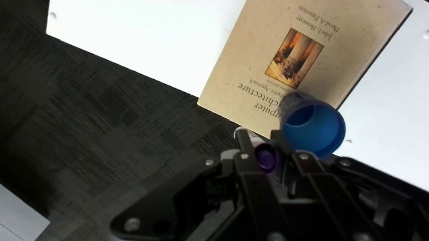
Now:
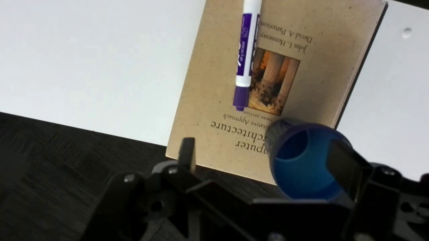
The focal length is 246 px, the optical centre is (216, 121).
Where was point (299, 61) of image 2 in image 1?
[323, 46]
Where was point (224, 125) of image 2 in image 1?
[248, 88]
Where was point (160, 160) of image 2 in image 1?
[175, 105]
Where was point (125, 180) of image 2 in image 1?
on the gripper
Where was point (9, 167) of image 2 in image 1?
[39, 86]
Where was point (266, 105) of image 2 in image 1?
[286, 78]
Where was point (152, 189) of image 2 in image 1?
on the gripper
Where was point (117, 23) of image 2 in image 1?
out of view
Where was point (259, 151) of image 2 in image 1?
[272, 114]
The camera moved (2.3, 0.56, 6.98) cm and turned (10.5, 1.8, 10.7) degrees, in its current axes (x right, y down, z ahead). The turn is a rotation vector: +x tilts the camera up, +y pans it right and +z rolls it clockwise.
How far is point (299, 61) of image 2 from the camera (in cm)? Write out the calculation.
Same point in image 1: (323, 46)
Lens distortion: small
Corrected for the turn = (323, 46) rotated by (-10.5, -1.8, -10.7) degrees = (299, 77)
Parallax in y = 77 - 61 = 16 px
Pixels from centre = 77 - 121 = -44 px
Depth = (focal length * move down - pixels from centre * move ahead) / parallax = (246 * 0.56 - (-44) * 6.98) / 16 = (137.76 - (-307.12)) / 16 = 444.88 / 16 = 27.8 cm
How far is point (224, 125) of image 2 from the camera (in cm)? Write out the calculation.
Same point in image 1: (248, 88)
Lens distortion: small
Corrected for the turn = (248, 88) rotated by (-10.5, -1.8, -10.7) degrees = (238, 128)
Parallax in x = 238 - 224 = 14 px
Pixels from centre = 238 - 216 = 22 px
Depth = (focal length * move right - pixels from centre * move ahead) / parallax = (246 * 2.3 - 22 * 6.98) / 14 = (565.8 - 153.56) / 14 = 412.24 / 14 = 29.4 cm
